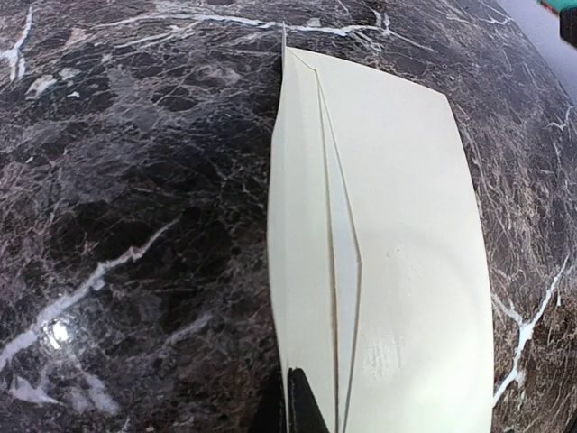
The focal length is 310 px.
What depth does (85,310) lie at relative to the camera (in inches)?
3.45

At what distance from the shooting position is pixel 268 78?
138 mm

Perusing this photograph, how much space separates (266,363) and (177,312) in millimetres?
35

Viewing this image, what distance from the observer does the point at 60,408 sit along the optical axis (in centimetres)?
7.3

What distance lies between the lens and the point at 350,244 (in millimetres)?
121

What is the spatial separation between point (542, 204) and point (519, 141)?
5.4 cm

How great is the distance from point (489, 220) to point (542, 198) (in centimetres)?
8.7

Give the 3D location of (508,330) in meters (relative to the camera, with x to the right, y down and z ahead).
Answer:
(0.127, 0.063, 0.132)

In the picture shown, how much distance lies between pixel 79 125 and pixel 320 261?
113mm

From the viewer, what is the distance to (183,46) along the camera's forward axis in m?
0.132

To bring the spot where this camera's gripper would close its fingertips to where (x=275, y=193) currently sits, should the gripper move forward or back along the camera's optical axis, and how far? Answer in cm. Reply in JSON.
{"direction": "forward", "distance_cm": 2.7}

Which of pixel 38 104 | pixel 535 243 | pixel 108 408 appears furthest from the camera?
pixel 535 243

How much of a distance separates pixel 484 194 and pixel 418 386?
11.6cm

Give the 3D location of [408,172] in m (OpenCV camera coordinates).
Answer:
(0.063, -0.022, 0.142)

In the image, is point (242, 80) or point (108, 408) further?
point (242, 80)

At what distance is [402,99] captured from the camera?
159 millimetres

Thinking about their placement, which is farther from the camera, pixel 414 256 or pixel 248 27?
pixel 248 27

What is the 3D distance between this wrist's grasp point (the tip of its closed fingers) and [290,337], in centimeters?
1.6

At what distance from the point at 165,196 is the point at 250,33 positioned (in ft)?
0.334

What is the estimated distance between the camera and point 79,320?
3.38 inches

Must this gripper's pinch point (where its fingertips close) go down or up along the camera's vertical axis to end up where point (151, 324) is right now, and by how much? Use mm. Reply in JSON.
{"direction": "up", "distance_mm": 19}

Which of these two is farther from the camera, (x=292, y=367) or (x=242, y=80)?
(x=242, y=80)

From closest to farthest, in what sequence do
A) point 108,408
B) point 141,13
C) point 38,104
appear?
point 108,408, point 38,104, point 141,13

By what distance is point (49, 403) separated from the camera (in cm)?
7.3

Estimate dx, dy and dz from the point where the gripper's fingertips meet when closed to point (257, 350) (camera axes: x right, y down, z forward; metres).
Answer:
(-0.011, -0.009, 0.007)

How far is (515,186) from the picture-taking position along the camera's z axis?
170 millimetres

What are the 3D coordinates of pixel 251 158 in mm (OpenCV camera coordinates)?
(-12, -24, 122)
